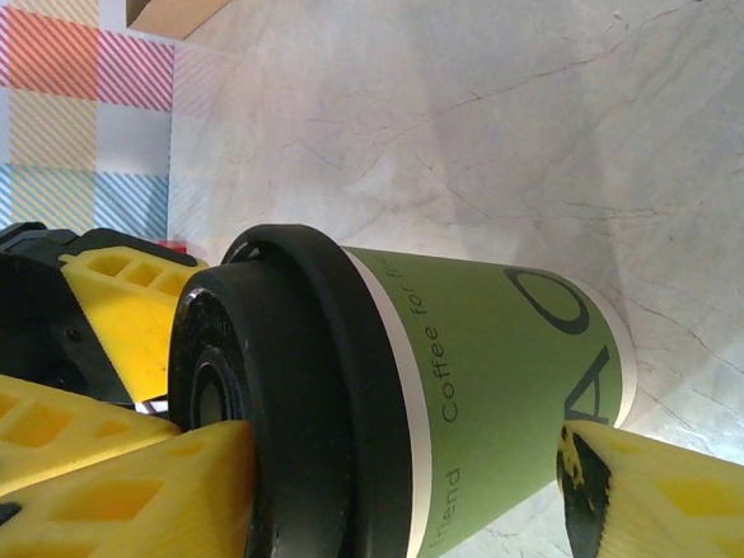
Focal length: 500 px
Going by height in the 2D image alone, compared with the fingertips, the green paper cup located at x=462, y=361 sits higher.
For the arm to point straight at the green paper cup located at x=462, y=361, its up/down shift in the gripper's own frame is 9 millimetres up.
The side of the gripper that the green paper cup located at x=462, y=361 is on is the right.
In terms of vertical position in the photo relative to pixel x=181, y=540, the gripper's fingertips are further up.
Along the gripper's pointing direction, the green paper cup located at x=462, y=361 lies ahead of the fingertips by 14 millimetres.
